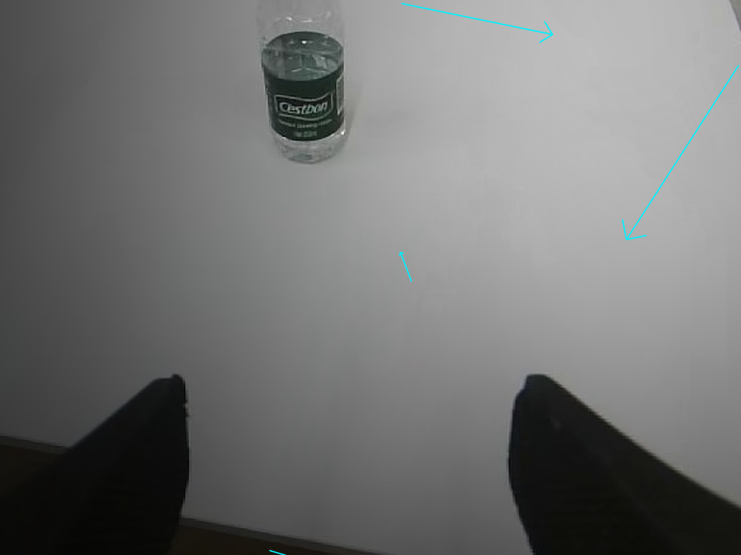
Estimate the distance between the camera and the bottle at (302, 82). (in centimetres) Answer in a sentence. The camera is 42.5 centimetres from the bottle at (302, 82).
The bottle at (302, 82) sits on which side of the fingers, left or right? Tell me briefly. Left, no doubt.
